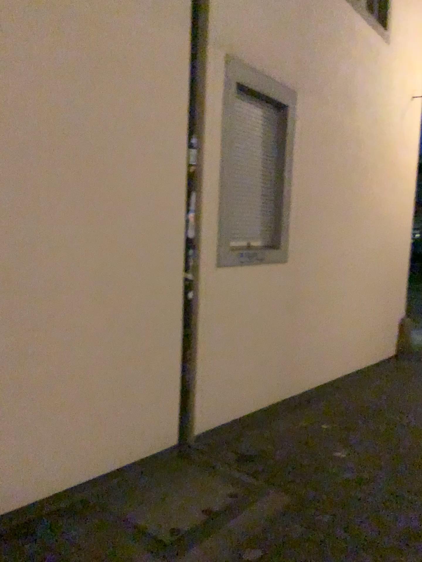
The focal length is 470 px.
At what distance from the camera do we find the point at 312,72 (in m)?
4.66

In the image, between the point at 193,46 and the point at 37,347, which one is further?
the point at 193,46

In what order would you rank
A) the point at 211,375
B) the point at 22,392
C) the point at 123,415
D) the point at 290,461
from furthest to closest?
the point at 211,375 > the point at 290,461 > the point at 123,415 > the point at 22,392

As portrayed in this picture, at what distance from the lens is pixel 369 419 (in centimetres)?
448

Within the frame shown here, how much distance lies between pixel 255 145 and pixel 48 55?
2.07 metres

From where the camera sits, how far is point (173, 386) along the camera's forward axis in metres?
3.40

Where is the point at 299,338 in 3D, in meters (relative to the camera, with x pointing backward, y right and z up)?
(-4.94, 0.93, -0.66)

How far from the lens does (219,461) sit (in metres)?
3.33

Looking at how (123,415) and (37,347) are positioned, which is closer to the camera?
(37,347)

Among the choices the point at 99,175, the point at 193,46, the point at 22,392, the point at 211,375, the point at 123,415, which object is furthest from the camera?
the point at 211,375

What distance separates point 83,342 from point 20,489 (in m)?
0.81

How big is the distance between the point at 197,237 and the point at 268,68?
5.47 feet

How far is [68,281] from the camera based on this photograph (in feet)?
8.34

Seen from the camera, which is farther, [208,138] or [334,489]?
[208,138]

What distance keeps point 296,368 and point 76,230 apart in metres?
3.15

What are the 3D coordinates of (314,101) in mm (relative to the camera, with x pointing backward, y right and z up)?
(-4738, 1047, 1749)

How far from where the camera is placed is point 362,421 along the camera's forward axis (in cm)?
440

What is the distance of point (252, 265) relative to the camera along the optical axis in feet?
13.4

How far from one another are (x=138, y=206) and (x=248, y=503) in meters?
1.90

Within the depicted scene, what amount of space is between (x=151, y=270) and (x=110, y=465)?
1248 mm

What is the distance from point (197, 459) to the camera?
3.33 meters

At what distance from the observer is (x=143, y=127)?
2879mm

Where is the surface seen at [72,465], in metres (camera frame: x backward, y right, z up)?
(-2.68, -0.78, -1.09)
